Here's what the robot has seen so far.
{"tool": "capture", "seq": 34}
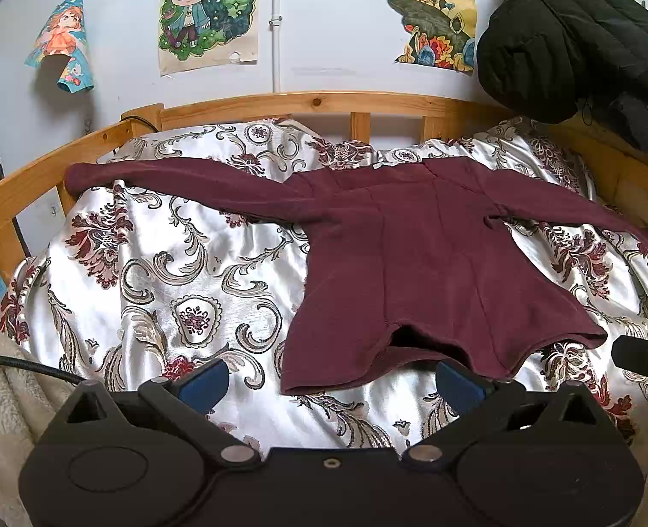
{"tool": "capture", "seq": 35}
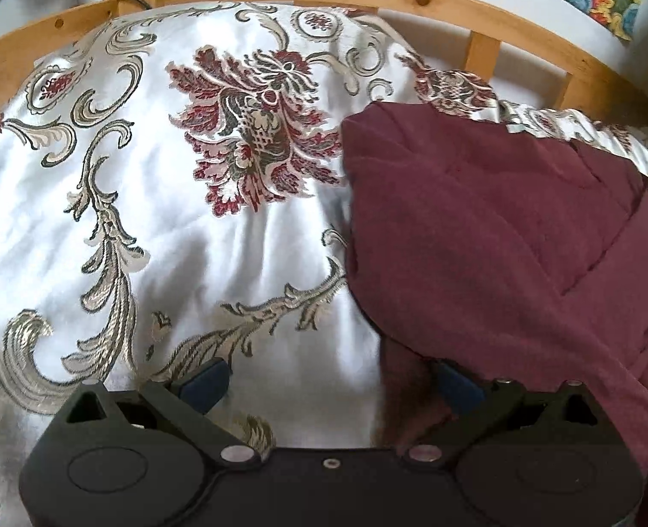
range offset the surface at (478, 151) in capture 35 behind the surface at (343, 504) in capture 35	24.2 cm
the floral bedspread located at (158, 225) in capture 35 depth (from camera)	16.6 cm
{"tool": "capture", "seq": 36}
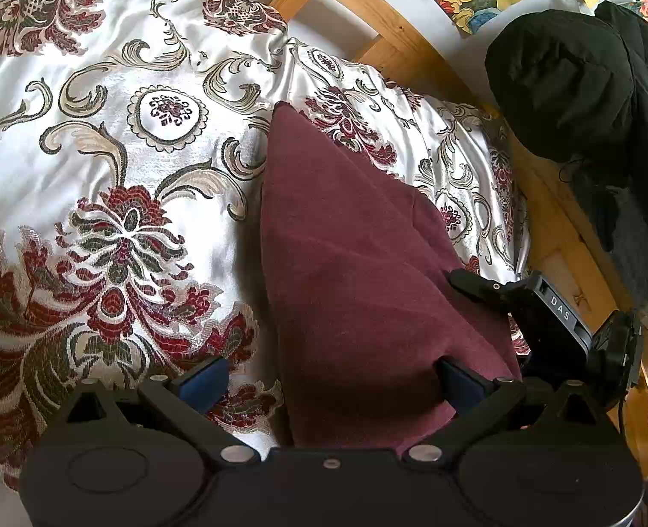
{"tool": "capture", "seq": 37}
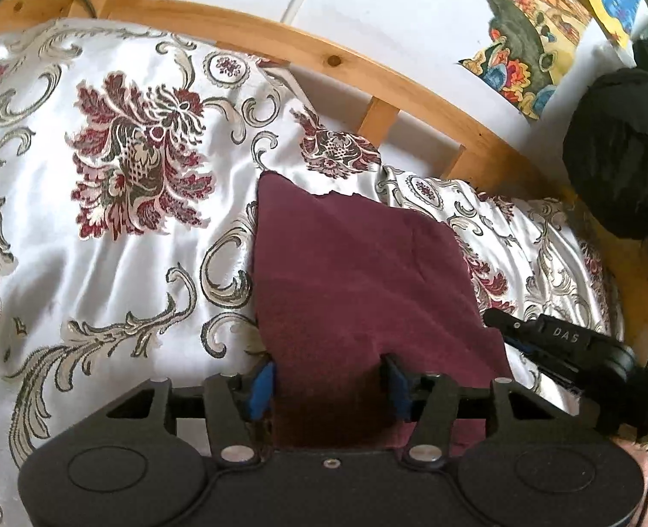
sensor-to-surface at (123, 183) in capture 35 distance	16.1 cm
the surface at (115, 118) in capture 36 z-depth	17.0 cm
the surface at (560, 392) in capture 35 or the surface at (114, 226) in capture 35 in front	the surface at (560, 392) in capture 35
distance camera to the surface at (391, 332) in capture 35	17.1 cm
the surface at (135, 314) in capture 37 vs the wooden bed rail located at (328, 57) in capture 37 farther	the wooden bed rail located at (328, 57) in capture 37
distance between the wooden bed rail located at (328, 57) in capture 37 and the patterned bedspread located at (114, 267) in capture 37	41.0 cm
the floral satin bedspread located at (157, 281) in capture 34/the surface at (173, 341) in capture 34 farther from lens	the floral satin bedspread located at (157, 281) in capture 34
